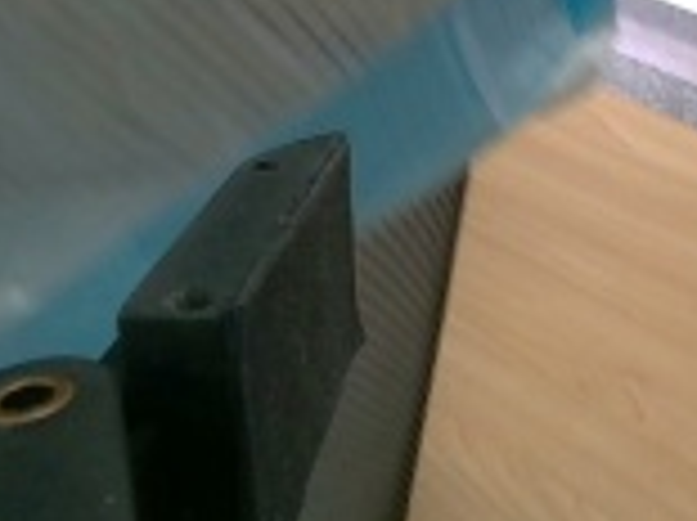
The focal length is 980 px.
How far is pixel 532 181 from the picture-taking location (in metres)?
0.514

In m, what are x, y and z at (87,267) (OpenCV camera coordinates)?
(-0.034, 0.000, 0.142)

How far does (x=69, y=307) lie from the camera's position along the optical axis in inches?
5.62

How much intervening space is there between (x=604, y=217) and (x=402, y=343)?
26.1cm

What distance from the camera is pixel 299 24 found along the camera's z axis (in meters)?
0.143

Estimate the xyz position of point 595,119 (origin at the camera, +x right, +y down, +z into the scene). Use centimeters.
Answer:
(14.7, -8.4, 56.3)

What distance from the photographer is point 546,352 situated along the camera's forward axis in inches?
16.63

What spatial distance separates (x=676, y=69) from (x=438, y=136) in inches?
70.74

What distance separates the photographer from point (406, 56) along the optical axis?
0.161 m

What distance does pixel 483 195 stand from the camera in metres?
0.505

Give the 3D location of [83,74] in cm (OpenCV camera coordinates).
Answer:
(-3.3, -2.4, 13.1)

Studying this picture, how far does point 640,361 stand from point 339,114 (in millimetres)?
297

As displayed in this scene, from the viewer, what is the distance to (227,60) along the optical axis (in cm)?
14.0

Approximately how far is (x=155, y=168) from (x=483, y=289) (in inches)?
12.71

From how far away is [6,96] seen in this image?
0.421 ft

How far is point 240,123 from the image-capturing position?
0.483 ft
